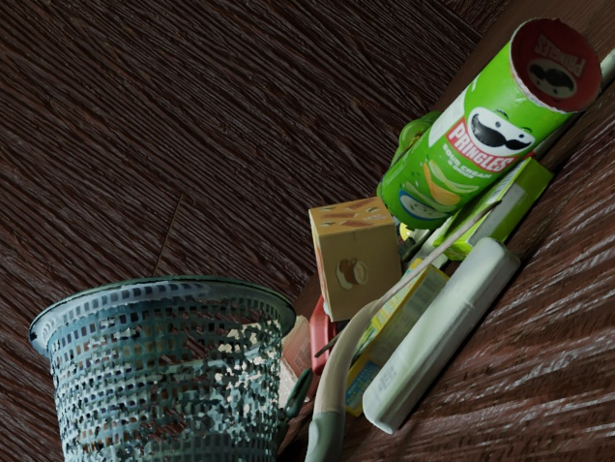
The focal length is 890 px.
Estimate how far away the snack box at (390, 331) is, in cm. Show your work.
Edges: (437, 268), (346, 410)
Physical size ≈ 14.6 cm
Size in the image = √((437 - 346)² + (410 - 268)²) = 169 px
Depth = focal length × physical size / size in the image = 890 × 14.6 / 169 = 76.9 cm
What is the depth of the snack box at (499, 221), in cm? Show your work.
Edges: (445, 255), (550, 171)
Physical size ≈ 11.3 cm
Size in the image = √((550 - 445)² + (255 - 171)²) = 134 px
Depth = focal length × physical size / size in the image = 890 × 11.3 / 134 = 75.1 cm
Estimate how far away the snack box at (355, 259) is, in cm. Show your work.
Edges: (330, 204), (349, 319)
Physical size ≈ 11.8 cm
Size in the image = √((349 - 330)² + (319 - 204)²) = 117 px
Depth = focal length × physical size / size in the image = 890 × 11.8 / 117 = 89.8 cm
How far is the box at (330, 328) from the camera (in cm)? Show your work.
Edges: (399, 241), (310, 349)
Physical size ≈ 16.0 cm
Size in the image = √((399 - 310)² + (349 - 241)²) = 140 px
Depth = focal length × physical size / size in the image = 890 × 16.0 / 140 = 101.7 cm
